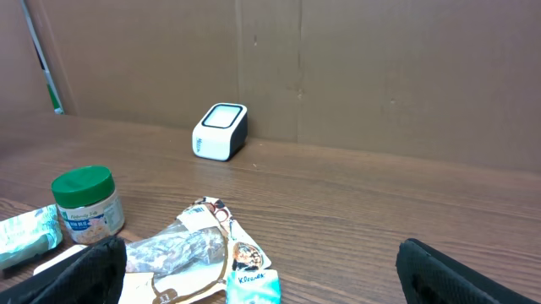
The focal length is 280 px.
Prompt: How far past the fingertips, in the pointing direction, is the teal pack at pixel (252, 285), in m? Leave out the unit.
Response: 0.116

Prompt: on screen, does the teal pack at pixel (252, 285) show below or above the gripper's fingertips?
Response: Below

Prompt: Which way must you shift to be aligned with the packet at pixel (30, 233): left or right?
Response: left

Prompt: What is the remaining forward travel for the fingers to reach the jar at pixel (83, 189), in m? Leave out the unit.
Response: 0.204

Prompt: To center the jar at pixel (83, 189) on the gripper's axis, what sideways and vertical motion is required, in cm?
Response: 22.3 left / 10.7 down

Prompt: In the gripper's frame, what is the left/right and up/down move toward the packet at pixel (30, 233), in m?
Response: 0.291 left / 0.159 down

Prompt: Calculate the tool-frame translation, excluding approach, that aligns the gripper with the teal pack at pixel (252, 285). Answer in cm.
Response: 1.6 left / 15.9 down

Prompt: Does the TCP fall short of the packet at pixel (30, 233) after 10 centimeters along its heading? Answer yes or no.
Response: Yes

